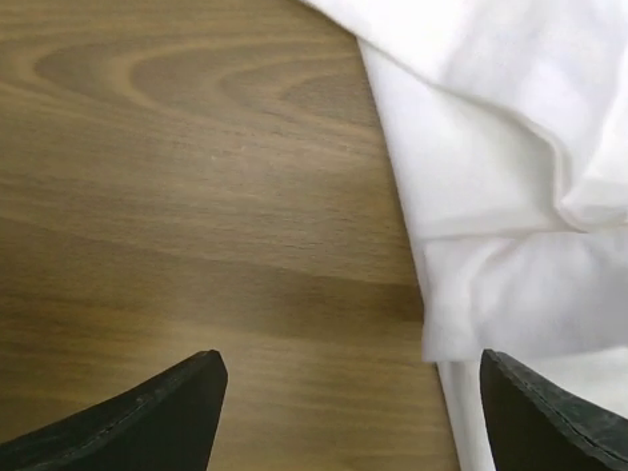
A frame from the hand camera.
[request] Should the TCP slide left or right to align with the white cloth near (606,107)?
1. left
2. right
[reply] 2
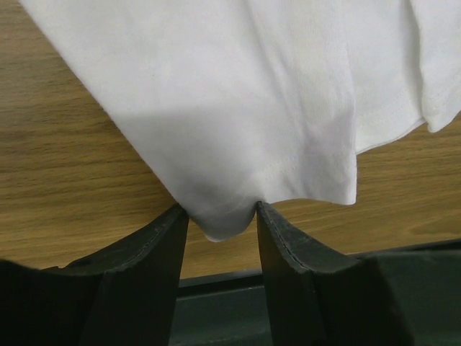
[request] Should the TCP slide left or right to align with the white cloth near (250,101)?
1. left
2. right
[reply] 2
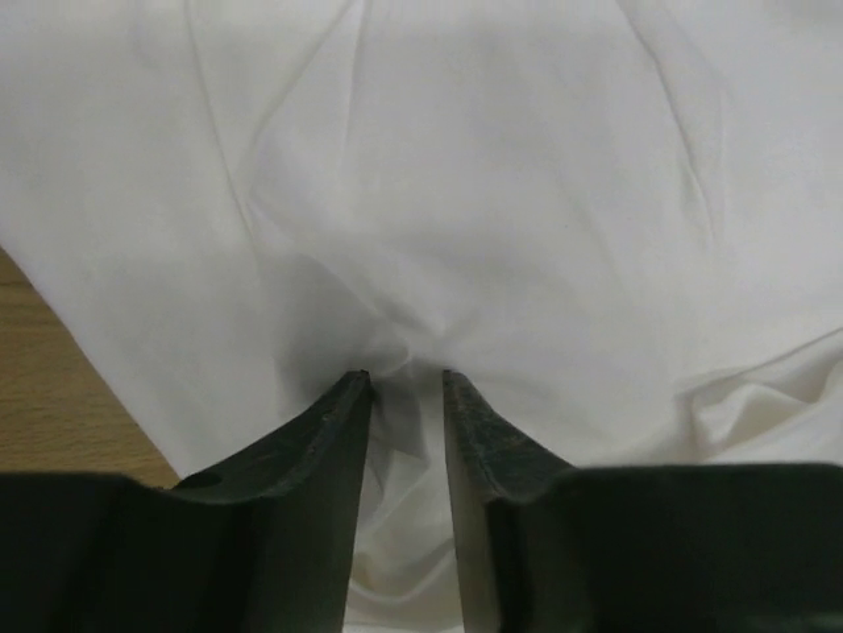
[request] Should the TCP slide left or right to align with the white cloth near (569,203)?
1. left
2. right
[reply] 2
